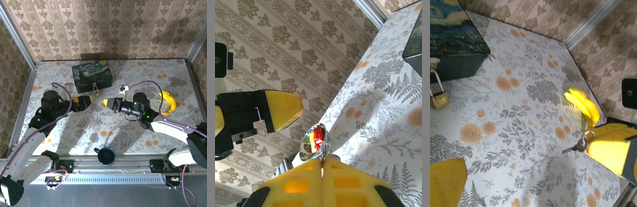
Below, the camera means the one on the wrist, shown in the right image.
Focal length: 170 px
Operator: Do you know how far the fingertips are from the clasp at pixel <430, 63>, in cm? Answer in a sentence.
Robot: That's about 28.3 centimetres.
